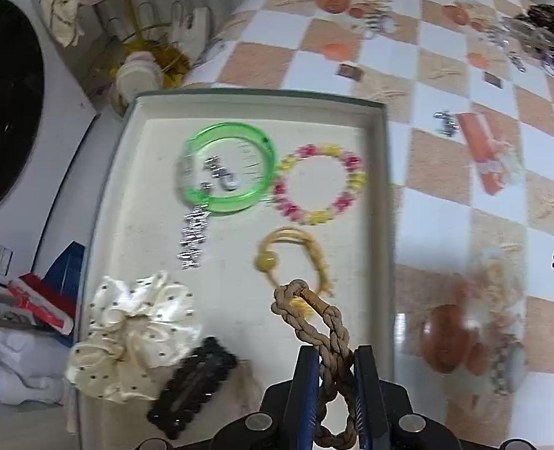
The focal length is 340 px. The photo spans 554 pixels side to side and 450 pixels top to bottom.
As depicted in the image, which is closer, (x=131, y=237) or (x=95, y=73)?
(x=131, y=237)

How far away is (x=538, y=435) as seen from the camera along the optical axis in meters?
0.187

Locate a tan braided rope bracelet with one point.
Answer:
(320, 328)

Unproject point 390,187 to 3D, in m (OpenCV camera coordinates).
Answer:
(0.079, -0.028, 0.231)

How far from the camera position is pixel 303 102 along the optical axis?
0.890ft

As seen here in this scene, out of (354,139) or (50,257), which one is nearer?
(354,139)

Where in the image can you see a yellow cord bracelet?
[292,252]

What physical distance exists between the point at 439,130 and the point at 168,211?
25.3cm

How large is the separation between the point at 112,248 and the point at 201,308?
9.0 centimetres

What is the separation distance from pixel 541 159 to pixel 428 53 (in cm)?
17.6

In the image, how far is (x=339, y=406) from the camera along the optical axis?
21.0cm

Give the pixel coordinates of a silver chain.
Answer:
(194, 238)

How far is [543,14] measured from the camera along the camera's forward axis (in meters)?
0.342

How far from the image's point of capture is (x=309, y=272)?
24.1cm

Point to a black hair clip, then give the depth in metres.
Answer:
[192, 389], 0.209 metres

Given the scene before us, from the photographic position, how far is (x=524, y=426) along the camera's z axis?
192 millimetres

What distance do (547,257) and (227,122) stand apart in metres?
0.310

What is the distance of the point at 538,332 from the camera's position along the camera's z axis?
0.222 m

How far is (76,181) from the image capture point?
93.6 centimetres

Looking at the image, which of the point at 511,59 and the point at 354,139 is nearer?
the point at 354,139

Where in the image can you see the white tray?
(244,102)

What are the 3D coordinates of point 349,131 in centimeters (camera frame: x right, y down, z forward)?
(6.1, -8.2, 28.8)

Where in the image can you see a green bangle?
[228, 166]
